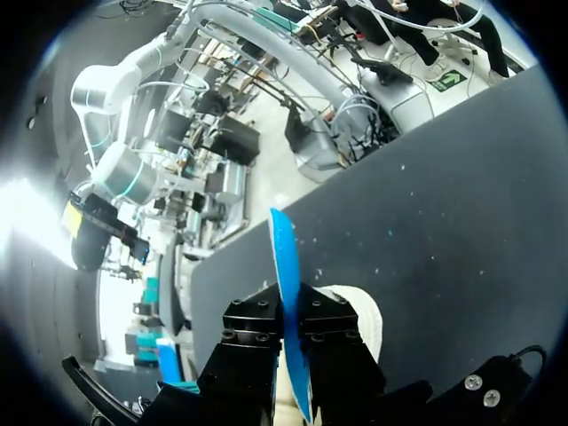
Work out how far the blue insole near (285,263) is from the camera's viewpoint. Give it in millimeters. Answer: Roughly 105 mm.
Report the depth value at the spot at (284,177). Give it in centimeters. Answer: 154.1 cm, roughly.
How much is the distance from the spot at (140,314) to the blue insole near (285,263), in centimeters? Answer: Close to 436.5 cm.
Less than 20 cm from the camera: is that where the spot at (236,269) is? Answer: no
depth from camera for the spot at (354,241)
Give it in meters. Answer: Roughly 0.177 m.
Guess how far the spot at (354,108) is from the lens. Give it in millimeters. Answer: About 760 mm.
